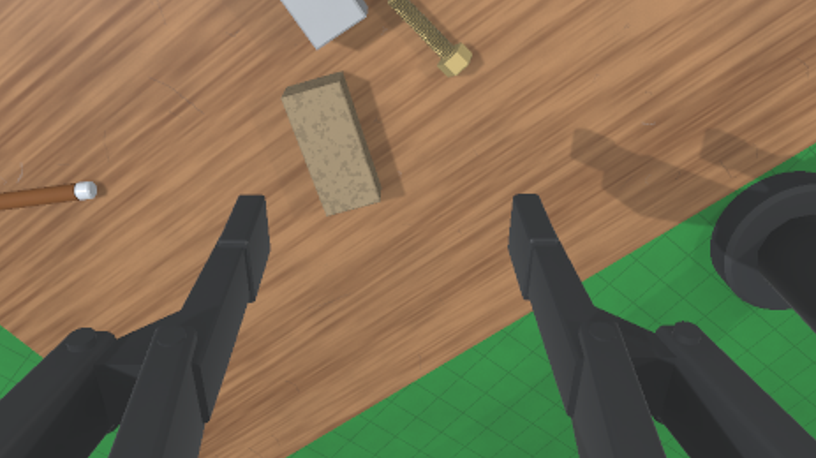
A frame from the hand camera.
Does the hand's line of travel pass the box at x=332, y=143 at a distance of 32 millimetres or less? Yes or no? no
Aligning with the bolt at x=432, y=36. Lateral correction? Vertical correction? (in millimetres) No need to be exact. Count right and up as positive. 22, 1
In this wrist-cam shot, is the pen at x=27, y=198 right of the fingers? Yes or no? no
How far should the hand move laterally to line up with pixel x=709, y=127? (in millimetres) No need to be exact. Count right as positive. 185
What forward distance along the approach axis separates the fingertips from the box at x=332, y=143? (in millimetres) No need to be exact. 169
